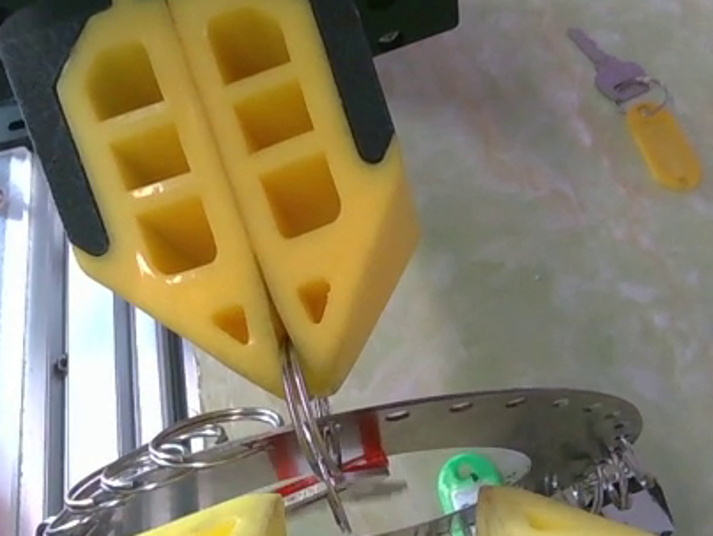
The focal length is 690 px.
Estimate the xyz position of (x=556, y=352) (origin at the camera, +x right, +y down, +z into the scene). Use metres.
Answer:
(0.078, 0.033, 0.269)

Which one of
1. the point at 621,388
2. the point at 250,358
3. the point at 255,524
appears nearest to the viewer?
the point at 255,524

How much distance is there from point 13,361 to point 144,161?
0.229 meters

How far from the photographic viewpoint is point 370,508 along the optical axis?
0.246 meters

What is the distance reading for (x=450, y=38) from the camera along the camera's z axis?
0.355 metres

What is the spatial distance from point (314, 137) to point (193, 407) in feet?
0.661

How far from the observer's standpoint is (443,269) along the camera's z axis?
0.292 metres

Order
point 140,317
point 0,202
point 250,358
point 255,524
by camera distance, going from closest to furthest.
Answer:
1. point 255,524
2. point 250,358
3. point 140,317
4. point 0,202

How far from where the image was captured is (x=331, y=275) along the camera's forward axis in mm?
100

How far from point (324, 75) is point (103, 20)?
3.4 centimetres

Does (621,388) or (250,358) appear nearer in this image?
(250,358)

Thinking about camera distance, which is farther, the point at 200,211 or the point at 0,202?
the point at 0,202

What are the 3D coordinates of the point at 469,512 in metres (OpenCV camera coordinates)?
(0.038, 0.082, 0.231)

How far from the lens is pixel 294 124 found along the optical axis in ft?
0.343

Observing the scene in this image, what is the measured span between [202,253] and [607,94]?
0.886 ft

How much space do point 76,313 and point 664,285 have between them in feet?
0.818

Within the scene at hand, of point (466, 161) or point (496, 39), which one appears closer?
point (466, 161)

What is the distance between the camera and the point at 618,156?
30.8cm

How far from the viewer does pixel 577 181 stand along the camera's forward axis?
0.305 metres

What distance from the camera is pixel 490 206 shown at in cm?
30.4

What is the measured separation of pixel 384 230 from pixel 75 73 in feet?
0.168

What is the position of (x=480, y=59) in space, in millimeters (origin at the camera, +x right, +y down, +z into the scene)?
(63, -106, 345)

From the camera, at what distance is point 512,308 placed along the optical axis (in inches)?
11.01
